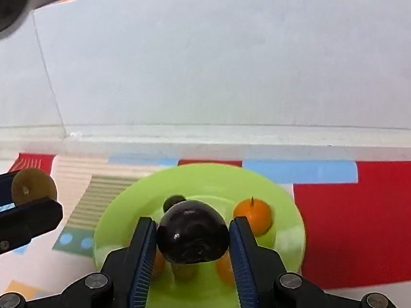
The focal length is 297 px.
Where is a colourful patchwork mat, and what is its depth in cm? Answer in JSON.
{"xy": [371, 229], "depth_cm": 27.7}
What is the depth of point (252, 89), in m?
0.346
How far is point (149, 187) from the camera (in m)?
0.356
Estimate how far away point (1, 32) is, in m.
0.350
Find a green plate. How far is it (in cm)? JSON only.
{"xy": [217, 180], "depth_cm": 35.7}
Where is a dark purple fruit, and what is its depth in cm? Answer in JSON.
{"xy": [193, 233], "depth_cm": 11.0}
